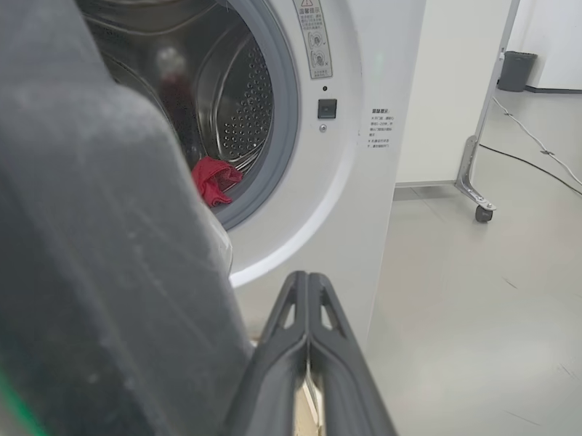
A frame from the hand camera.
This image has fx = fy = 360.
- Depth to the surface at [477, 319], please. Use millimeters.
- 736 mm
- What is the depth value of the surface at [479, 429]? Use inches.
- 21 in
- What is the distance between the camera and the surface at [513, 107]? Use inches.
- 100 in
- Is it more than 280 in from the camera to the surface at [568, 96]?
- No
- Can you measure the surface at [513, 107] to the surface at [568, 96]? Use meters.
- 0.97 m
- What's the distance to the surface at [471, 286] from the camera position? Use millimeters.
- 837 mm
